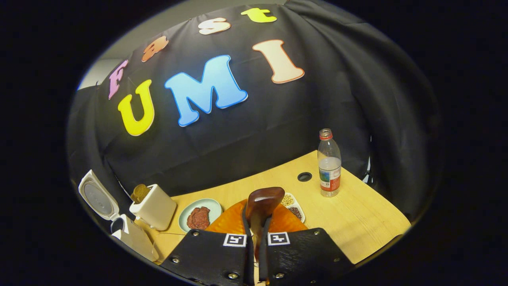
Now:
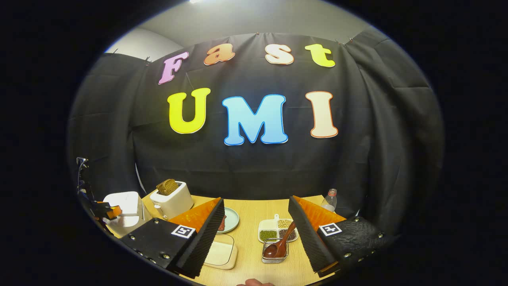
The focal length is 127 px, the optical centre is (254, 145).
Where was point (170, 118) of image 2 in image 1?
[125, 125]
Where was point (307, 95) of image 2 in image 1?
[254, 47]
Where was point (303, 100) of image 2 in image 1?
[252, 53]
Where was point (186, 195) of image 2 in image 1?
[163, 198]
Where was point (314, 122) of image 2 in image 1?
[272, 69]
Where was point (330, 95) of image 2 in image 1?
[280, 41]
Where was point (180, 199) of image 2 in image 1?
[156, 204]
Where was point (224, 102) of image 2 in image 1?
[166, 85]
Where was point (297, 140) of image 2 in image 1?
[259, 93]
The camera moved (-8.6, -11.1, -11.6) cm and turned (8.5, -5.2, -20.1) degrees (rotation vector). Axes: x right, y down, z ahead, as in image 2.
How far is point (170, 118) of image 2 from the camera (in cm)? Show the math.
Match in image 1: (125, 125)
Lens distortion: too large to triangulate
Estimated depth ≈ 59.8 cm
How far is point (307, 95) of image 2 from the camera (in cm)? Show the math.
Match in image 1: (254, 47)
Lens distortion: too large to triangulate
Estimated depth ≈ 60.7 cm
